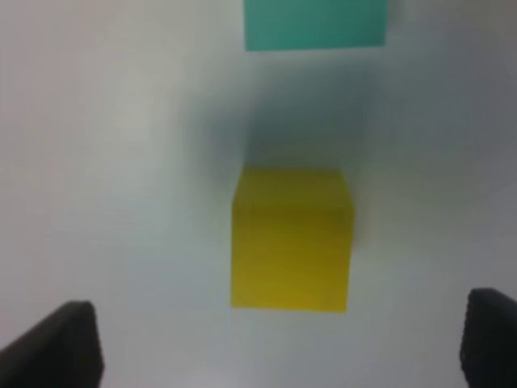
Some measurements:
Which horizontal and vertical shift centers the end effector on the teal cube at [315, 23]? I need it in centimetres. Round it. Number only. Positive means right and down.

[+1, -6]

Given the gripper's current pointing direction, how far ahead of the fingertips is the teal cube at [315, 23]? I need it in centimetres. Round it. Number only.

5

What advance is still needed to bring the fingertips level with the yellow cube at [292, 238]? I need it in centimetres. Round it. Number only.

4

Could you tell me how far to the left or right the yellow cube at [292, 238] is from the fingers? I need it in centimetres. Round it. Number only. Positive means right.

+1

